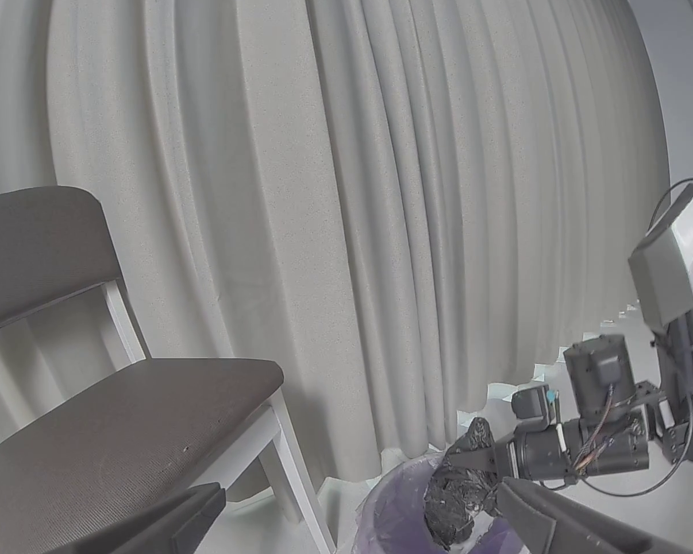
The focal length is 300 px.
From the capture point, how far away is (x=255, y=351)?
1.607ft

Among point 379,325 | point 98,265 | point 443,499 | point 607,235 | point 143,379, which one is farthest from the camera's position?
point 607,235

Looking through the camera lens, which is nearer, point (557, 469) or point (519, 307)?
point (557, 469)

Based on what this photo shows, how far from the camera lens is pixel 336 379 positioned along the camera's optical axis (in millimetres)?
578

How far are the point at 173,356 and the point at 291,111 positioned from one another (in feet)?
1.622

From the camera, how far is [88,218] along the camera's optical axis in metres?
0.454

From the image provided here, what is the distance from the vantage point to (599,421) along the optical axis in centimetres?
17.9

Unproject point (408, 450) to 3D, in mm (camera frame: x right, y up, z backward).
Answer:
(160, -435, -662)

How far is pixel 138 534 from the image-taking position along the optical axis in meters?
0.044

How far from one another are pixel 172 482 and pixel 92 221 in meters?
0.504

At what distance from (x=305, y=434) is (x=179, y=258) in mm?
441

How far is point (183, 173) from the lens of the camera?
1.328ft

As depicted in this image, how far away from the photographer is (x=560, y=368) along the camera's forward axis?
0.966 m

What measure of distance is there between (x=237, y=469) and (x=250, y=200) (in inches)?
16.68

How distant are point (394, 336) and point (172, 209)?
19.78 inches

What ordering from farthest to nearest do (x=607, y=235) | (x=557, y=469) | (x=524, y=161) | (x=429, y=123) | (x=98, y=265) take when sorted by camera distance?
(x=607, y=235) > (x=524, y=161) > (x=429, y=123) > (x=98, y=265) > (x=557, y=469)

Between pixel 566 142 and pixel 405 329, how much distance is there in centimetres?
95.5

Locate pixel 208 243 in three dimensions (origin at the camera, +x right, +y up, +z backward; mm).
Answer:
(-202, 54, -425)

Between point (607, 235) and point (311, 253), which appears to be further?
point (607, 235)

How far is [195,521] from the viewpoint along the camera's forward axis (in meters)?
0.061

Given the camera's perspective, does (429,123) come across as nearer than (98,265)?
No

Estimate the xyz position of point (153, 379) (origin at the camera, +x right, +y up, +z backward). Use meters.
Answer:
(-0.296, -0.143, -0.387)

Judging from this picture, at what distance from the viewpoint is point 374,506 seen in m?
0.327
